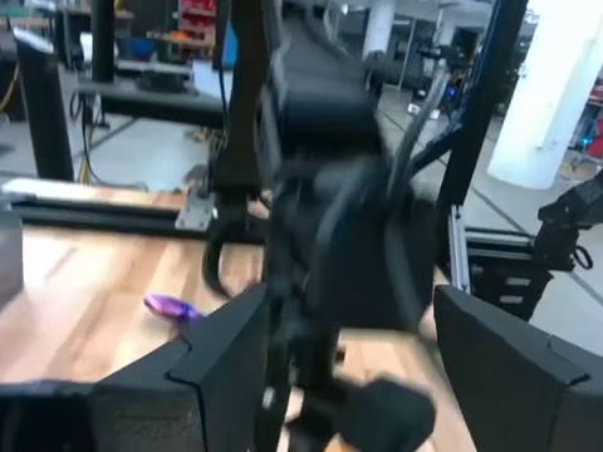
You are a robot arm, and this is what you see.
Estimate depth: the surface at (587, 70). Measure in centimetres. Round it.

~379 cm

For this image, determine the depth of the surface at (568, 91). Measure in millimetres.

~3830 mm

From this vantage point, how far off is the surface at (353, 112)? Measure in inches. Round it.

~10 in

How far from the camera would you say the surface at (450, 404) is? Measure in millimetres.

~419 mm

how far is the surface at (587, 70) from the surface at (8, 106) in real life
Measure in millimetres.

~5280 mm

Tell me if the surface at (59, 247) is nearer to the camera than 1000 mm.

yes

